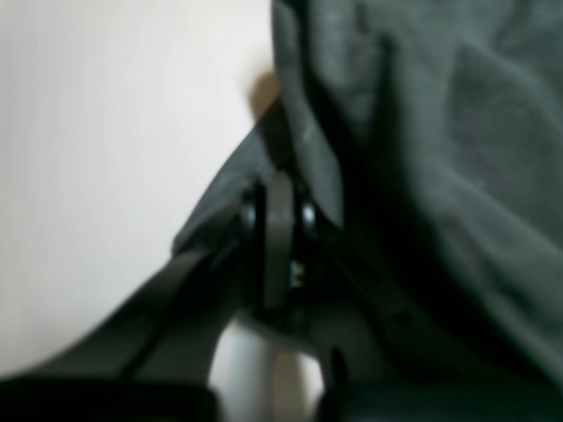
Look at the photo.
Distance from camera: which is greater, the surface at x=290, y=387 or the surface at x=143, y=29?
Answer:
The surface at x=143, y=29
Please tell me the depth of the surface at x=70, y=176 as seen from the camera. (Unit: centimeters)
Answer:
Around 12.5 centimetres
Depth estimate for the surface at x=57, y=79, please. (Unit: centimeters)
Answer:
Around 13.3 centimetres
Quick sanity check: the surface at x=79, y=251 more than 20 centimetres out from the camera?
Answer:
No
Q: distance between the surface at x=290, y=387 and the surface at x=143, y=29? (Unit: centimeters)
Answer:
Around 15.6 centimetres
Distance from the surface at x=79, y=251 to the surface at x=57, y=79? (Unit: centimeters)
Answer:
Around 7.6 centimetres
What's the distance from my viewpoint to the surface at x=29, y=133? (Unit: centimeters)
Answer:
Around 12.9 centimetres
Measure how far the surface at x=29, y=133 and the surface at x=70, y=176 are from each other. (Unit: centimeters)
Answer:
Around 2.9 centimetres
